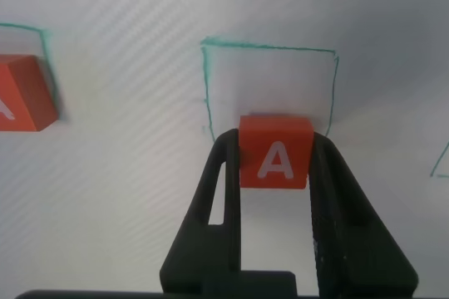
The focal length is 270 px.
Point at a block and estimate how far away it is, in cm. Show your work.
Pixel: (22, 109)
Endpoints: (22, 55), (22, 130)
Size in the image = 130 - 55 = 75 px
Real size ~ 3.1 cm
Depth = focal length * real size / size in the image = 270 * 3.1 / 75 = 11.2 cm
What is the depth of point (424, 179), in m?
0.147
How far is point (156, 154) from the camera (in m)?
0.138
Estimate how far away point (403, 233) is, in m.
0.169
